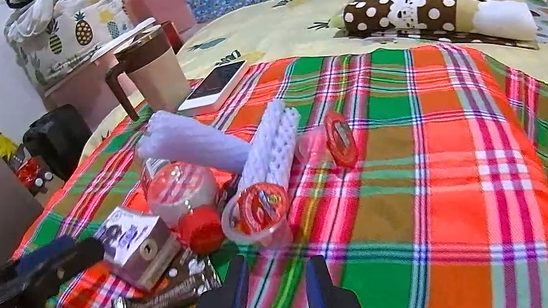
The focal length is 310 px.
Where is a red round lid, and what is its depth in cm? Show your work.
Position in the image: (199, 227)
Endpoints: (191, 211), (213, 251)
Span in pixels = √((213 − 191)² + (251 − 211)²) = 46 px
Real span ≈ 3.2 cm
Depth = focal length × real span / span in pixels = 310 × 3.2 / 46 = 21.6 cm
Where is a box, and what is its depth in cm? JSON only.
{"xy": [140, 247], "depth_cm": 20.4}
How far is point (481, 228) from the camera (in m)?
0.163
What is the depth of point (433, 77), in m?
0.293
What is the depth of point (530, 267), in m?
0.131
